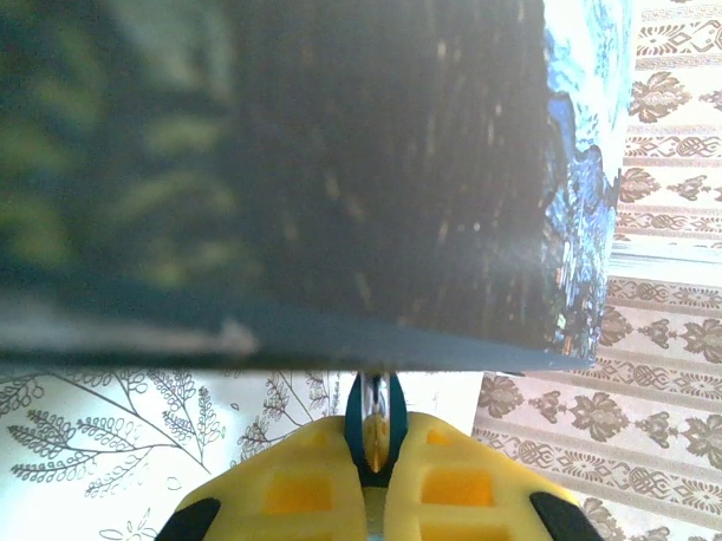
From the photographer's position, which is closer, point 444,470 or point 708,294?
point 444,470

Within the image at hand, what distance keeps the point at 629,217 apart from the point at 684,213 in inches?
2.65

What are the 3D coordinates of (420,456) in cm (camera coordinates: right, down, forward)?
(1.0, 3.0, 7.4)

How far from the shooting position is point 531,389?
2.185 feet

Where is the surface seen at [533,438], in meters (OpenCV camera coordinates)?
(0.238, 0.233, 0.628)

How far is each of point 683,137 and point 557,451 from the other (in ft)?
1.39

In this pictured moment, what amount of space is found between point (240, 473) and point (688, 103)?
60.5 centimetres

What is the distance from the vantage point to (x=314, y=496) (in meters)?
0.07

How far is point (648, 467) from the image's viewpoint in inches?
22.50

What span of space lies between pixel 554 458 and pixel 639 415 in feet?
0.42

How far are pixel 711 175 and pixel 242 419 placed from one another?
642 millimetres

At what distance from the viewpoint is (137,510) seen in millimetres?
111

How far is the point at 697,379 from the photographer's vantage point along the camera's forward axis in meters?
0.61

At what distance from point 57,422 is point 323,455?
0.182ft

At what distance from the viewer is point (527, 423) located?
64.1cm

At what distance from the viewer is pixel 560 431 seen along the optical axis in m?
0.62

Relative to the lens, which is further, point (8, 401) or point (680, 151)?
point (680, 151)

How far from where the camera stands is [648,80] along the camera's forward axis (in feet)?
1.60

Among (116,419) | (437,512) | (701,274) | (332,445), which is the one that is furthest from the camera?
(701,274)

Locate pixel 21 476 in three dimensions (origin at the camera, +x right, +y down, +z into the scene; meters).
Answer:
(-0.063, 0.038, 0.085)

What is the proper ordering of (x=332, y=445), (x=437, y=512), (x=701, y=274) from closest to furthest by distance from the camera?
(x=437, y=512)
(x=332, y=445)
(x=701, y=274)

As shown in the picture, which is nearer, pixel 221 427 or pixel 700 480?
pixel 221 427

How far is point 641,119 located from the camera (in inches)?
20.82
